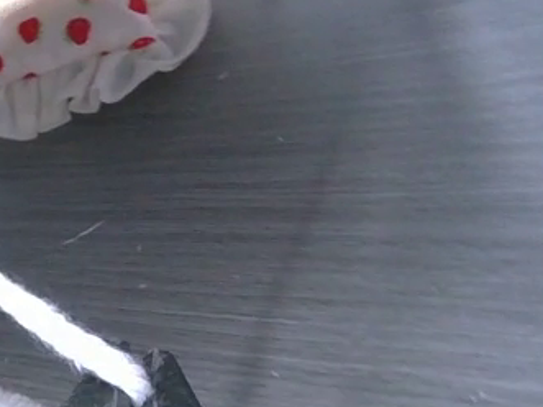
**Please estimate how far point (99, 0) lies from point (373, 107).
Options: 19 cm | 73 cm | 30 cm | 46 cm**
19 cm

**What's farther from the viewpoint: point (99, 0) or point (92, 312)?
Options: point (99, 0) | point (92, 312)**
point (99, 0)

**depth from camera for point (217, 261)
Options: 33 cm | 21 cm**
33 cm

